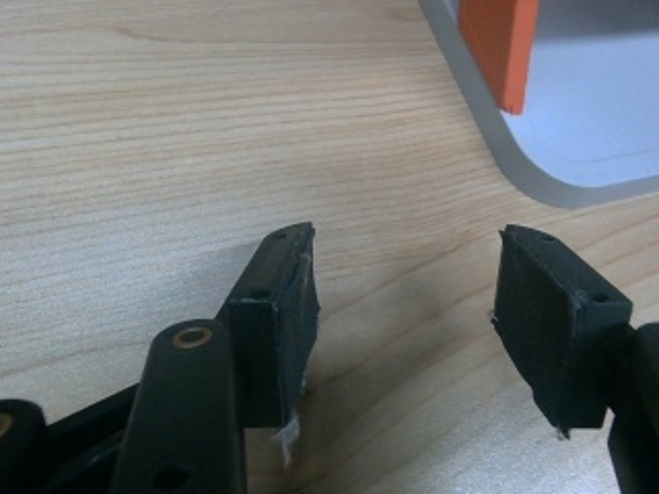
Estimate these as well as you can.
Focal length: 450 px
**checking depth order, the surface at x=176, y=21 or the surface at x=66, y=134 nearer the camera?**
the surface at x=66, y=134

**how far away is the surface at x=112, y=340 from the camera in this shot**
10.7cm

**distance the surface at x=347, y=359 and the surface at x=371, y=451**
2.2cm

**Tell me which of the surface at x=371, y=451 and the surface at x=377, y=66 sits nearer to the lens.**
the surface at x=371, y=451

